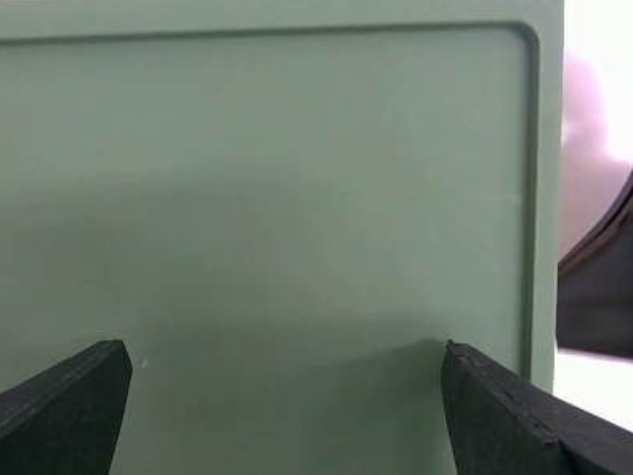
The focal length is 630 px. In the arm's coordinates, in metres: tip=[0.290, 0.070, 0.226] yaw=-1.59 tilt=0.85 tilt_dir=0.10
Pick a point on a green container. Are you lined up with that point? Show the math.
Green container: pixel (281, 188)
Going straight down, the gripper lands at: (282, 353)
Gap right in the image ≈ 0.001 m
Gap up in the image ≈ 0.039 m
Image right, in the arm's axes = (cos(yaw), sin(yaw)) = (cos(-1.59), sin(-1.59)) = (-0.019, -1.000)
Image up, in the arm's axes = (-sin(yaw), cos(yaw)) = (1.000, -0.019)
Move = gap right · image right + gap up · image up = 0.001 · (-0.019, -1.000) + 0.039 · (1.000, -0.019) = (0.039, -0.002) m
Goal = tip + move = (0.290, 0.070) + (0.039, -0.002) = (0.329, 0.068) m
Distance to move = √(0.039² + (-0.002)²) = 0.039 m
Lined up (within 0.02 m)? 0.039 ≥ 0.02, so no
